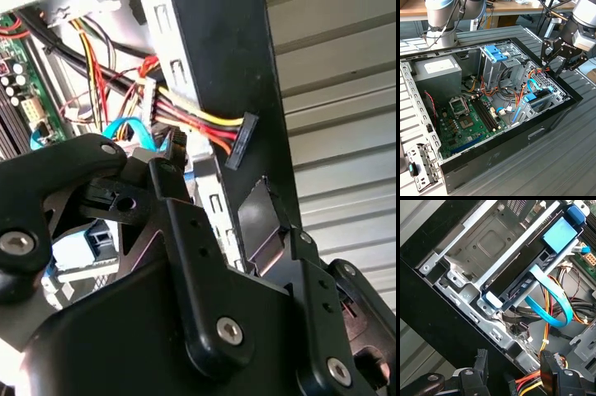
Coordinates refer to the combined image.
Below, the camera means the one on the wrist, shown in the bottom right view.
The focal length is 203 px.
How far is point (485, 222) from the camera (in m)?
0.33
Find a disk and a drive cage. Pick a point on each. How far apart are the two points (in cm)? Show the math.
Disk: at (527, 279), depth: about 18.4 cm
Drive cage: at (486, 241), depth: about 32.8 cm
Difference in the image plane: about 7.9 cm
Depth difference = 32.8 - 18.4 = 14.4 cm
Straight-line distance = sqrt(difference in the image plane^2 + depth difference^2) = sqrt(7.9^2 + 14.4^2) = 16.4 cm
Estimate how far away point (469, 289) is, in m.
0.18
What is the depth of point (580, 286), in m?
0.34
